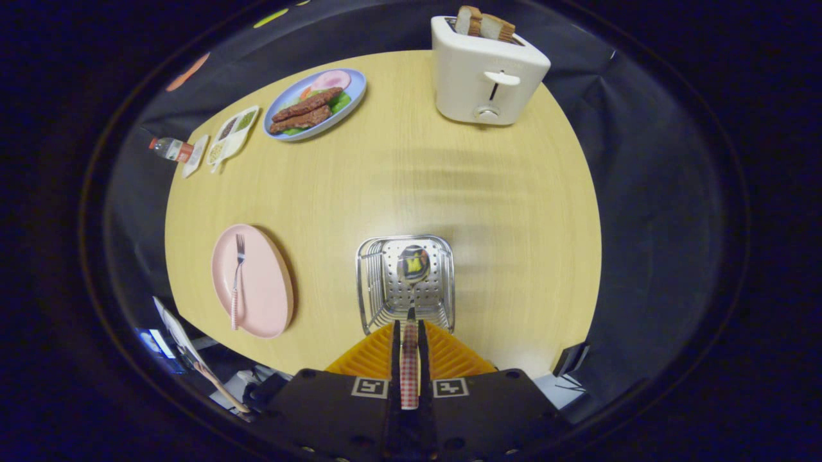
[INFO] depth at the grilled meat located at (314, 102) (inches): 9
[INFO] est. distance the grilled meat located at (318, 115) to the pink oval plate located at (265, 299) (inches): 14
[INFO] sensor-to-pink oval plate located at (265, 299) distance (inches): 10
